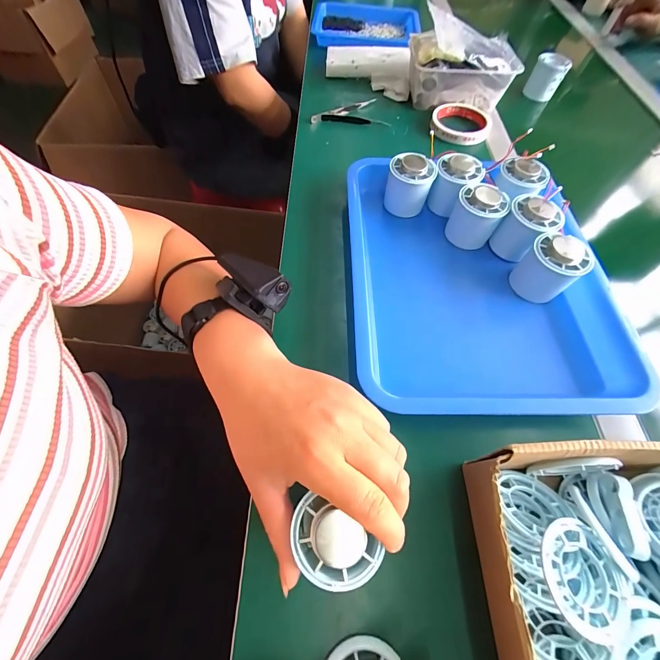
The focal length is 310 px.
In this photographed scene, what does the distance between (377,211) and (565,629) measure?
42.0 cm

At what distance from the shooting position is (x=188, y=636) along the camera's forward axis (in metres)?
0.387

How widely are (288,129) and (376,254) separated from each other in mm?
391

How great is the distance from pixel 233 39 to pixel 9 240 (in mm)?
539

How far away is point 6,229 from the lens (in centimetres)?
17.2

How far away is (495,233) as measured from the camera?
0.347m

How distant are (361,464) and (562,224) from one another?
32.8cm

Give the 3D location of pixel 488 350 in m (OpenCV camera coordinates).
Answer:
(0.208, 0.027, 0.404)

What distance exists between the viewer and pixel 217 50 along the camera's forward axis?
496 millimetres

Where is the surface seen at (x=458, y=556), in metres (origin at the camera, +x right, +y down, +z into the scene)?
(0.096, 0.170, 0.231)

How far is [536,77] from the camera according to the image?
0.540 m

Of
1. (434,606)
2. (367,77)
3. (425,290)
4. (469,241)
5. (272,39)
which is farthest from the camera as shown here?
(272,39)

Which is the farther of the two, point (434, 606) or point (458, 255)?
point (458, 255)

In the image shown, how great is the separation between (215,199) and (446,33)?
2.263 feet

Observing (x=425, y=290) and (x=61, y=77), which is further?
(x=61, y=77)

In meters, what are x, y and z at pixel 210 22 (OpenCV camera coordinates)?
(-0.188, -0.484, 0.485)

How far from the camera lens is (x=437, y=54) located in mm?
454

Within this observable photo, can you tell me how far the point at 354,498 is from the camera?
160mm

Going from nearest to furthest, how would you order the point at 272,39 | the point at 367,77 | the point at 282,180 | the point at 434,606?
the point at 434,606 < the point at 367,77 < the point at 272,39 < the point at 282,180

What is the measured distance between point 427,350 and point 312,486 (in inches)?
13.57

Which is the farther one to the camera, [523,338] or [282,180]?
[282,180]

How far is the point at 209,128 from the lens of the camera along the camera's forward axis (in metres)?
0.710

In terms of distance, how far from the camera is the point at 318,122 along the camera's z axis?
1.605 feet
